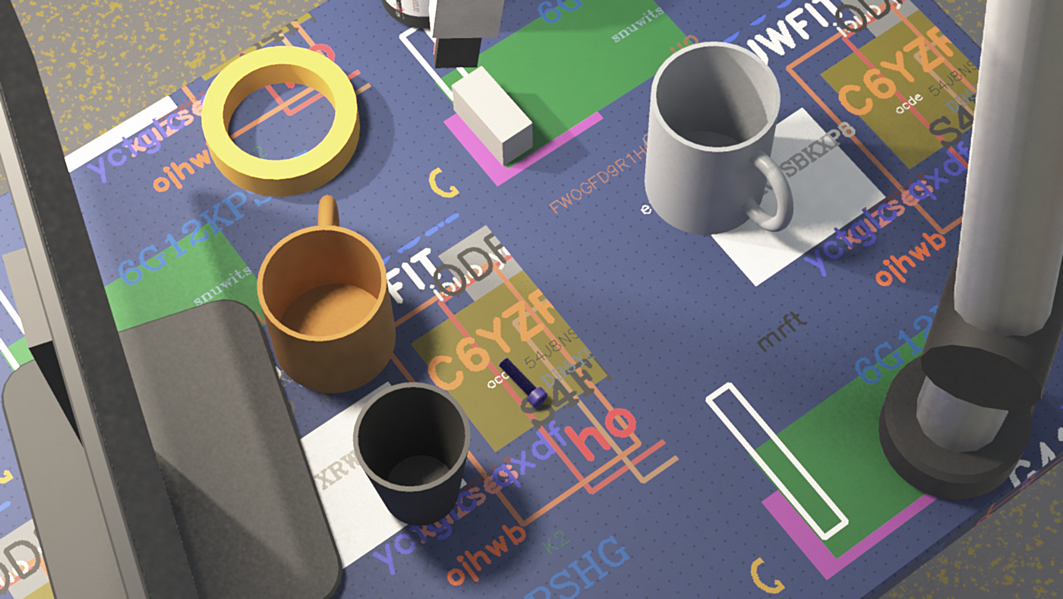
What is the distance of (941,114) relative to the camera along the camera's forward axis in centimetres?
138.5

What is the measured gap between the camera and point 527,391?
1.289 m

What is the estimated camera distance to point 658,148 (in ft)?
4.217

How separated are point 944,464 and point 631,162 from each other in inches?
11.72

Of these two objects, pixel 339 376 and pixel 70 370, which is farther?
pixel 339 376

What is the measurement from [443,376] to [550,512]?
0.115 metres

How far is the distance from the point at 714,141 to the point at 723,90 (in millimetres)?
54

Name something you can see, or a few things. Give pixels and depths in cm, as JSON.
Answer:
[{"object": "cup", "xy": [414, 450], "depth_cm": 126.9}]

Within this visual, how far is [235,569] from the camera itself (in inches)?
48.69

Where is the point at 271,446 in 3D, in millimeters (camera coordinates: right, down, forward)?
(-162, 91, 1272)

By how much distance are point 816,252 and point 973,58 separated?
19.0 cm

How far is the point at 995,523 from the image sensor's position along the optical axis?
189.3 centimetres

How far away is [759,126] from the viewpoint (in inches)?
52.35

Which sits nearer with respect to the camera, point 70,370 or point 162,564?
point 70,370

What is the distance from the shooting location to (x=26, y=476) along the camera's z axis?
4.151ft

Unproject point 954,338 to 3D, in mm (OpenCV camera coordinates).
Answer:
(228, 21, 1101)

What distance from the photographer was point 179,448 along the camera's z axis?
1273 millimetres

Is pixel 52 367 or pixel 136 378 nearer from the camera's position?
pixel 52 367
